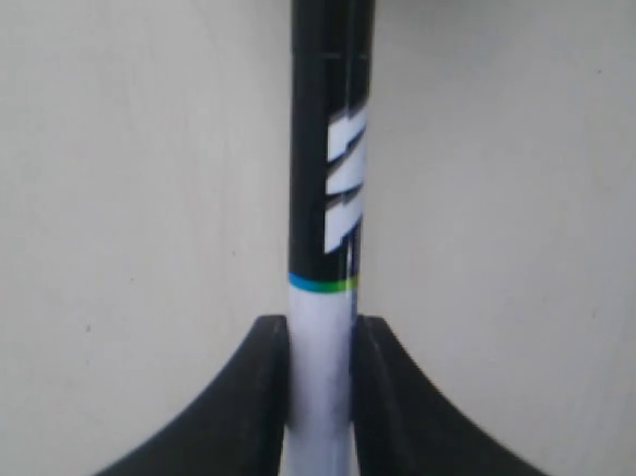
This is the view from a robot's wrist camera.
Prompt: How far away does the marker at <325, 193> sit from the point where this was shot, in centimeters? Number only.
Response: 9.1

Prompt: How far away does the point at <68, 211> sit from the point where this was shot, in centimeters? Number only.
Response: 17.7

Prompt: How far away does the point at <588, 108> sit from the point where this was shot, in centimeters? Number only.
Response: 15.0

